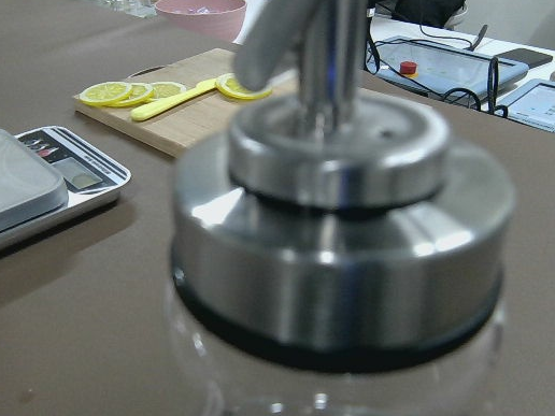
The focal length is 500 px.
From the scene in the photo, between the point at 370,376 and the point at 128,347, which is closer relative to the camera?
the point at 370,376

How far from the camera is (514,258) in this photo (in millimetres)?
362

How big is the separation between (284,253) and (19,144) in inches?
11.84

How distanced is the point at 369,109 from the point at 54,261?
240mm

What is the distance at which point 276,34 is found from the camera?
0.699 ft

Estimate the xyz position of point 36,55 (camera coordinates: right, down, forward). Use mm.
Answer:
(-359, -227, 723)

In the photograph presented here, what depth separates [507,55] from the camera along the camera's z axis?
103.4 cm

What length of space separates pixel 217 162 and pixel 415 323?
0.448 ft

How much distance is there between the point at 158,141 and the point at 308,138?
27.0 cm

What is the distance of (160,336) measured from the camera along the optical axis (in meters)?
0.30

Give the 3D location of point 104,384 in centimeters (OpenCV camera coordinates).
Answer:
(-9.3, 9.5, 26.9)

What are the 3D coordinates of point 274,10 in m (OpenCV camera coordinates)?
(-0.001, -0.084, 0.208)

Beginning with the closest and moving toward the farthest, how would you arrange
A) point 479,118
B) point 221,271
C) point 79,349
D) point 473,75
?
point 221,271, point 79,349, point 479,118, point 473,75

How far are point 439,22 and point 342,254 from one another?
4.353 feet

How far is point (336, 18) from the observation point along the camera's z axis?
205 millimetres

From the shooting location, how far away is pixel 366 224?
23.8 cm

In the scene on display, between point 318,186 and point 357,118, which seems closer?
point 318,186

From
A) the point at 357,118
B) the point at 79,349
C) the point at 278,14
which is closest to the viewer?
the point at 278,14

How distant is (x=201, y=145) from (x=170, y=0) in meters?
0.88

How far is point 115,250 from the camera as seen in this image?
0.36 meters

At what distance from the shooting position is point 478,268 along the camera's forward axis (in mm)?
273

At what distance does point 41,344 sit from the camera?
0.29m
